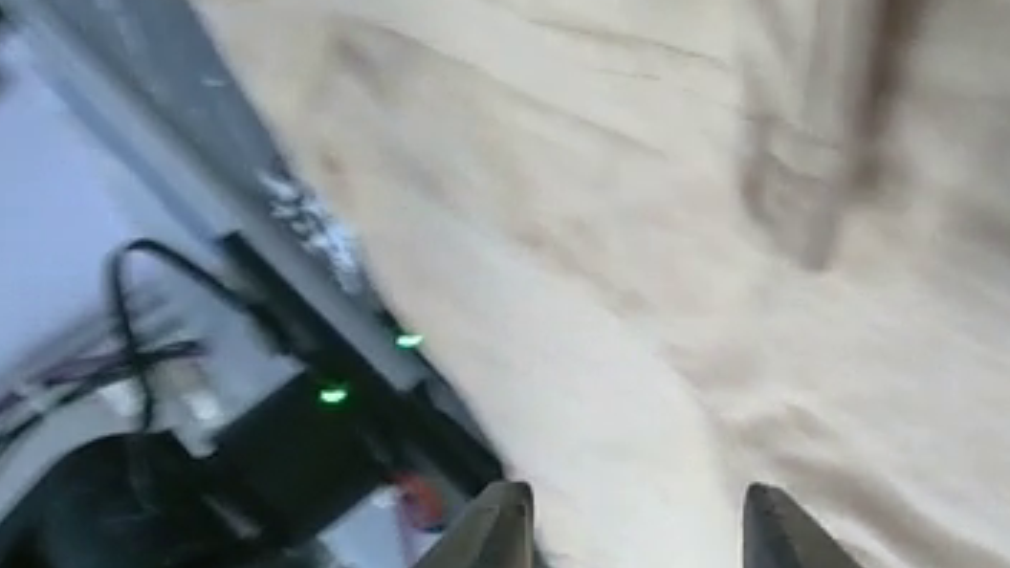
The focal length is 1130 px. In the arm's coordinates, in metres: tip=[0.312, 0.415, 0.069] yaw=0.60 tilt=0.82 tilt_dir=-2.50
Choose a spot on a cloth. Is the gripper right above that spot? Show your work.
Cloth: pixel (954, 98)
Spot straight below the gripper: (902, 283)
Error right in the picture ≈ 0.001 m
Error up in the picture ≈ 0.037 m
Picture right, in the arm's axes = (cos(yaw), sin(yaw)) = (cos(0.60), sin(0.60)) = (0.825, 0.565)
Picture up, in the arm's axes = (-sin(yaw), cos(yaw)) = (-0.565, 0.825)
Move = error right × picture right + error up × picture up = 0.001 × (0.825, 0.565) + 0.037 × (-0.565, 0.825) = (-0.020, 0.031) m
New position = tip + move = (0.312, 0.415) + (-0.020, 0.031) = (0.292, 0.446) m
Length of the move = √((-0.020)² + 0.031²) = 0.037 m
Lined up (within 0.02 m)? 0.037 ≥ 0.02, so no
